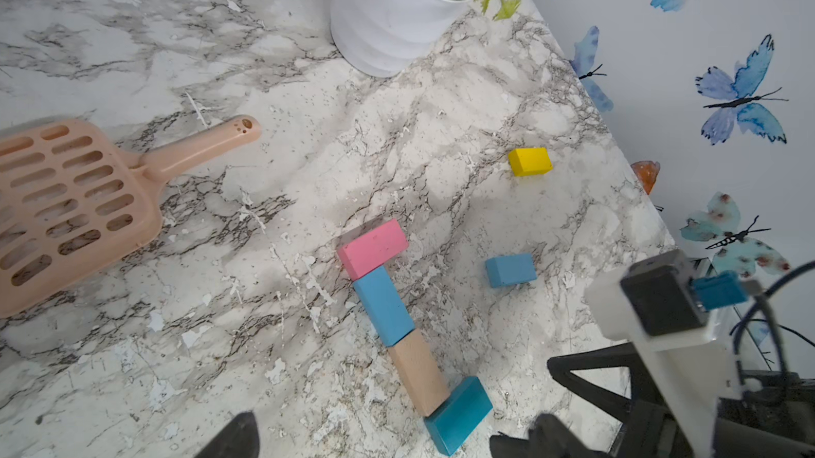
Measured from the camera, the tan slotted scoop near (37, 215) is twenty centimetres away.
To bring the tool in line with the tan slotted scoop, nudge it left.
